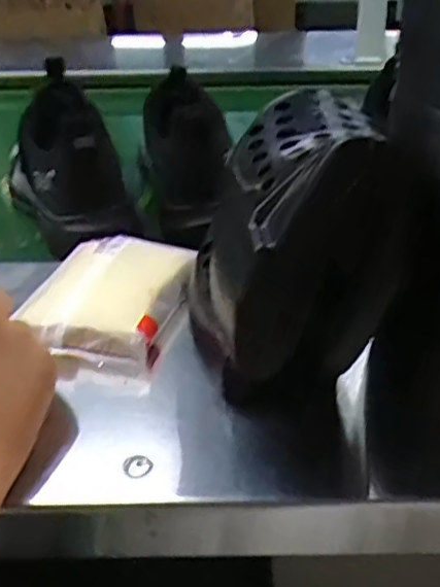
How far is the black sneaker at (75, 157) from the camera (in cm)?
53.4
